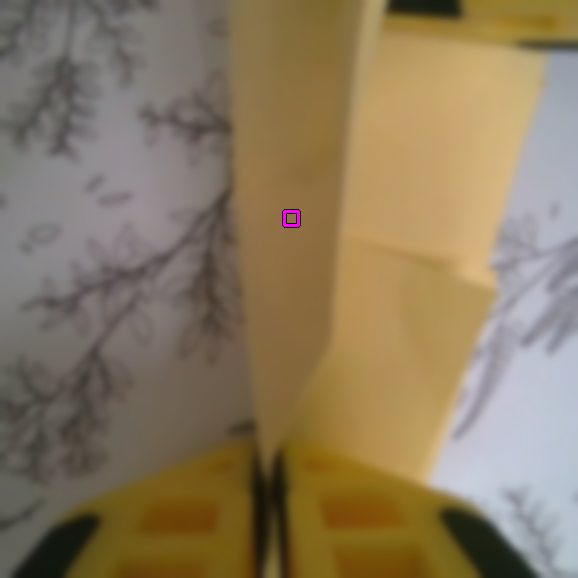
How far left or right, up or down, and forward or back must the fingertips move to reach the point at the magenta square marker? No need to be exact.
0 cm right, then 5 cm up, then 2 cm forward.
